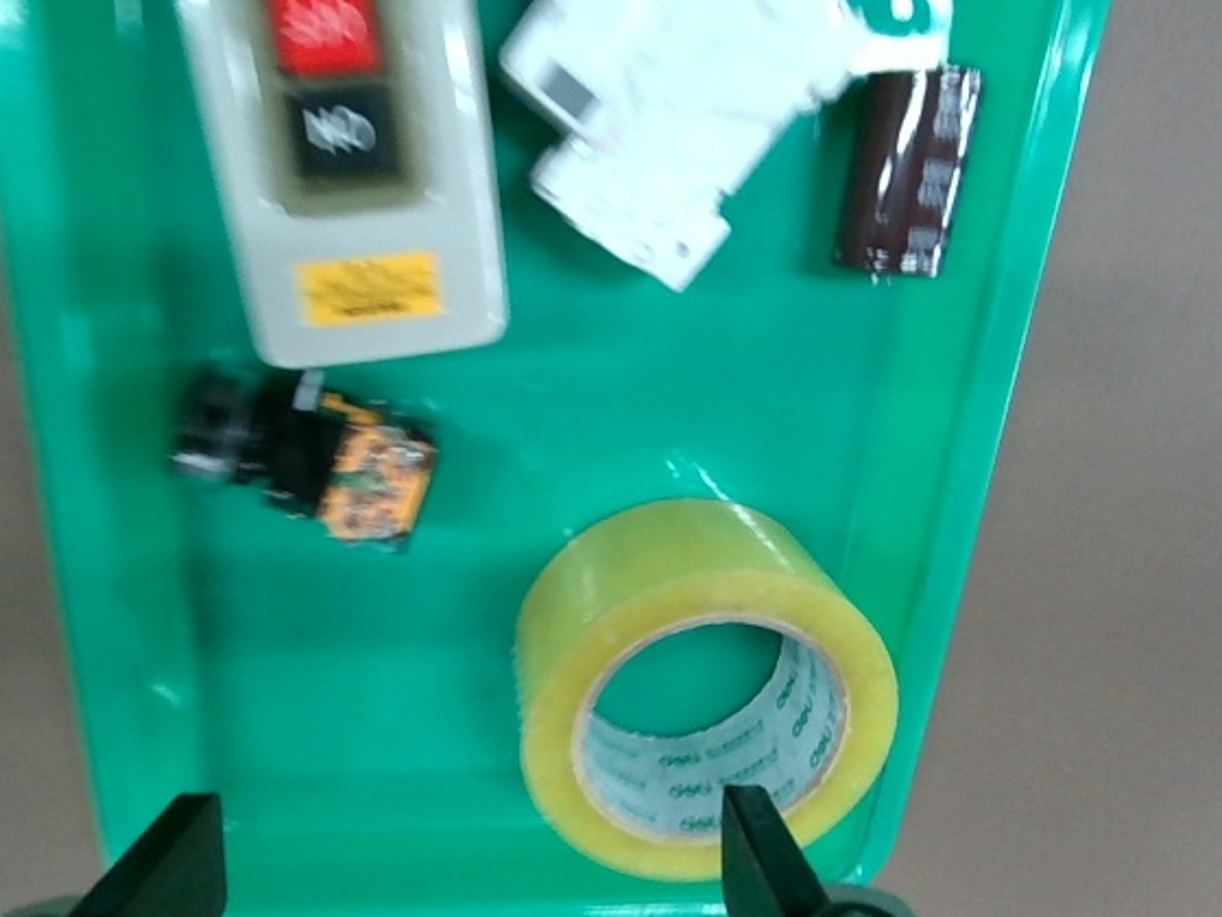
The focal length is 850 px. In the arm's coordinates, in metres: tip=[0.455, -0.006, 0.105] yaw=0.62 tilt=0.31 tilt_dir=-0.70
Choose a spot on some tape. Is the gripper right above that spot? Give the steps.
Tape: at (585, 627)
Where the gripper would land: (468, 548)
Gap right in the image ≈ 0.032 m
Gap up in the image ≈ -0.004 m
Image right, in the arm's axes = (cos(yaw), sin(yaw)) = (cos(0.62), sin(0.62)) = (0.814, 0.581)
Image up, in the arm's axes = (-sin(yaw), cos(yaw)) = (-0.581, 0.814)
Move = gap right * image right + gap up * image up = 0.032 * (0.814, 0.581) + (-0.004) * (-0.581, 0.814) = (0.028, 0.015) m
Target = tip + move = (0.455, -0.006) + (0.028, 0.015) = (0.483, 0.009) m
Length of the move = sqrt(0.028^2 + 0.015^2) = 0.032 m
Lined up (within 0.02 m)? 0.032 >= 0.02, so no
